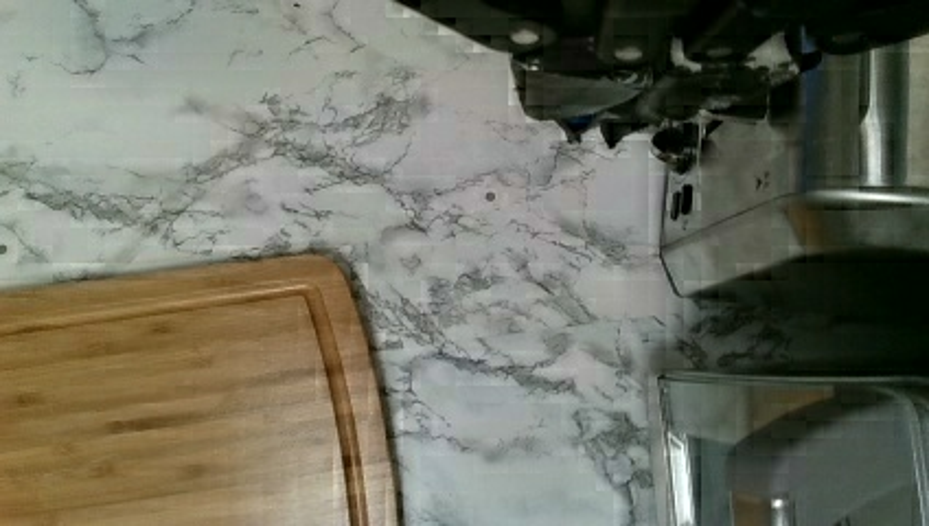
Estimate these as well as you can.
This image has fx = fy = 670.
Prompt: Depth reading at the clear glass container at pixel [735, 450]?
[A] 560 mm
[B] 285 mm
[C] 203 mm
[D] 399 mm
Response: C

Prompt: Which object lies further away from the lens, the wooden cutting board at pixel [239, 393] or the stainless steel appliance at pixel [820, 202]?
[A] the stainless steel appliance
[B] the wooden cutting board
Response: B

